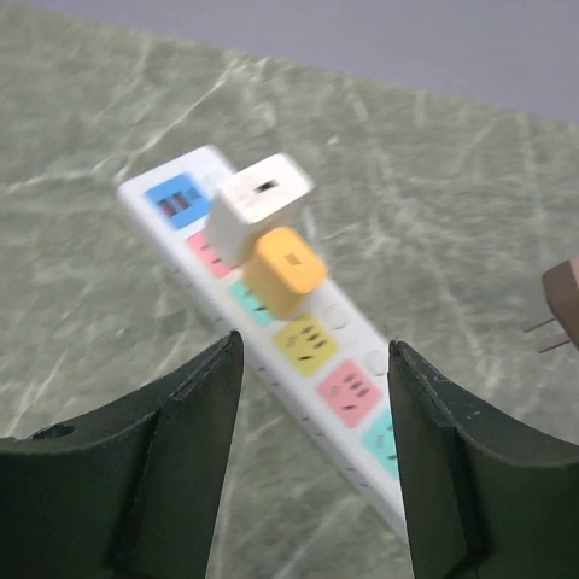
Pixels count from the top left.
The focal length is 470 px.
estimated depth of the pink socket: 302 mm
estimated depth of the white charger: 268 mm
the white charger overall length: 74 mm
